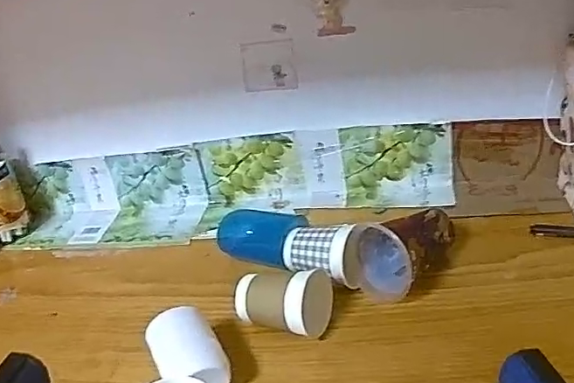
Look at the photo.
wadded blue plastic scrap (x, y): not in frame
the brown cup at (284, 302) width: 5.7 cm
